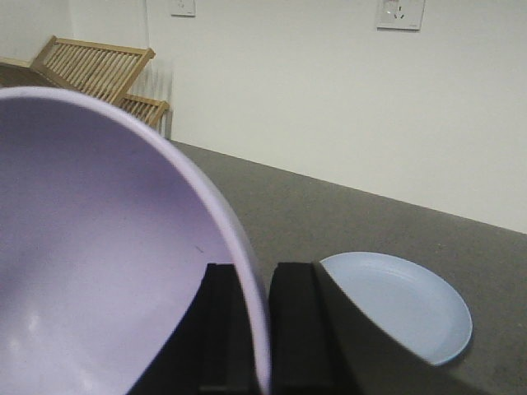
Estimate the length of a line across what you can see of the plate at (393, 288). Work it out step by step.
Actual span ≈ 19.7 cm
Endpoints: (350, 253), (464, 347)
Span in the image = √((464 − 350)² + (347 − 253)²) = 148 px
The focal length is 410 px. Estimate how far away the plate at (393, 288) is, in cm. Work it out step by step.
Distance from the camera = focal length × actual span ÷ span in the image = 410 × 19.7 ÷ 148 = 54.6 cm
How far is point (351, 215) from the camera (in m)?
0.836
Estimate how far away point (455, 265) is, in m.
0.684
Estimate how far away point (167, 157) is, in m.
0.104
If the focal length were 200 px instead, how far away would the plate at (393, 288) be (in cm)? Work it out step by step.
Distance from the camera = focal length × actual span ÷ span in the image = 200 × 19.7 ÷ 148 = 26.6 cm
